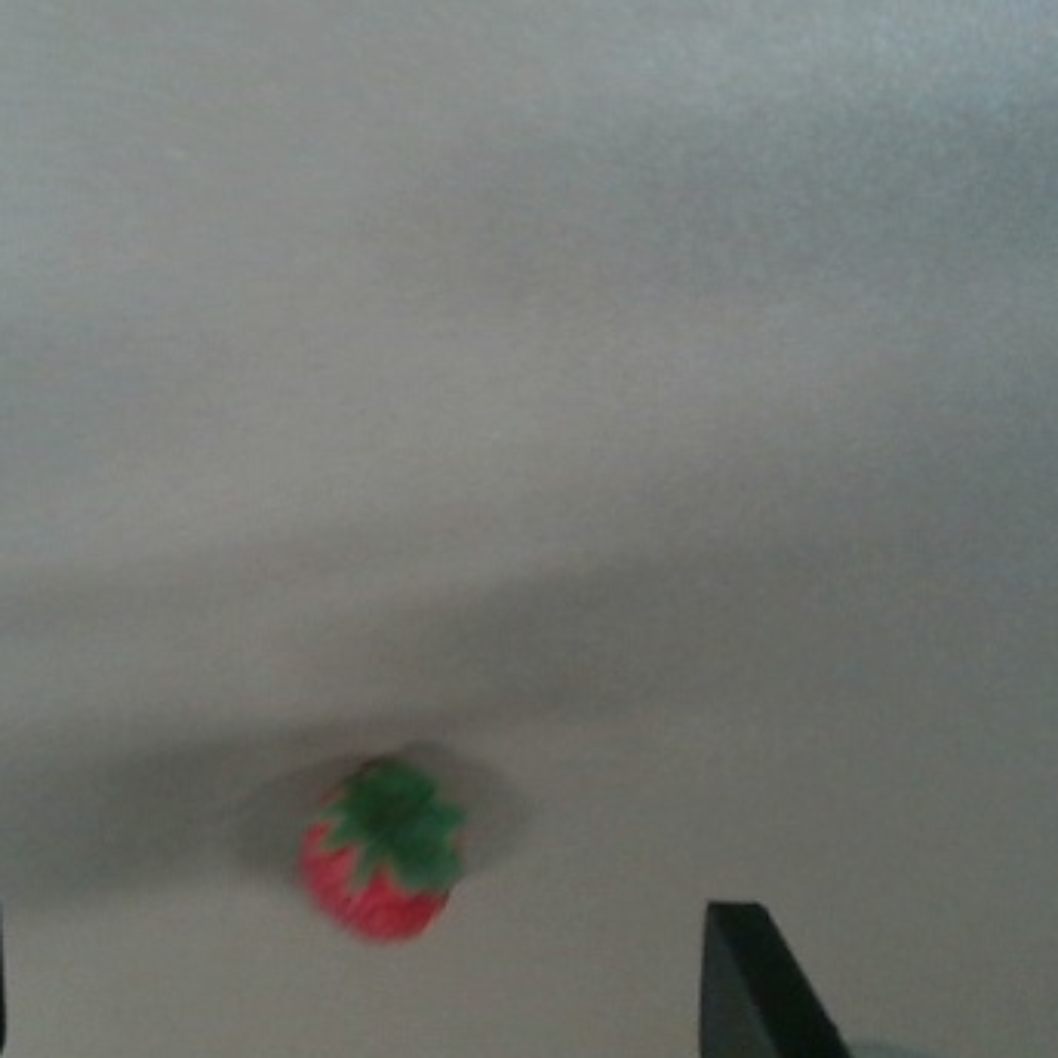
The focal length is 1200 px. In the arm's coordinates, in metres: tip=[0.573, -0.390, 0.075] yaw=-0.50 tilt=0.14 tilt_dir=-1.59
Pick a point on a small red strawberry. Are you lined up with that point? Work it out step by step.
Small red strawberry: at (379, 844)
Going straight down, the gripper lands at: (350, 744)
Offset right in the image ≈ 0.005 m
Offset up in the image ≈ -0.011 m
Image right, in the arm's axes = (cos(yaw), sin(yaw)) = (cos(-0.50), sin(-0.50)) = (0.878, -0.479)
Image up, in the arm's axes = (-sin(yaw), cos(yaw)) = (0.479, 0.878)
Move = offset right × image right + offset up × image up = 0.005 × (0.878, -0.479) + (-0.011) × (0.479, 0.878) = (-0.001, -0.012) m
Goal = tip + move = (0.573, -0.390) + (-0.001, -0.012) = (0.572, -0.402) m
Length of the move = √((-0.001)² + (-0.012)²) = 0.012 m
Lined up (within 0.02 m)? 0.012 < 0.02, so yes
